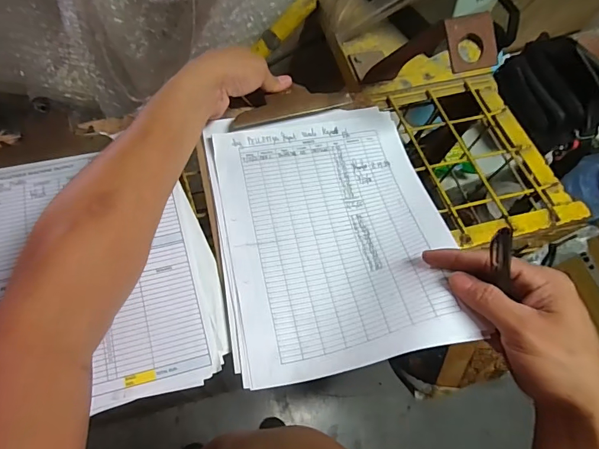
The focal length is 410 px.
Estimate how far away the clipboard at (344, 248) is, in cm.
41.8
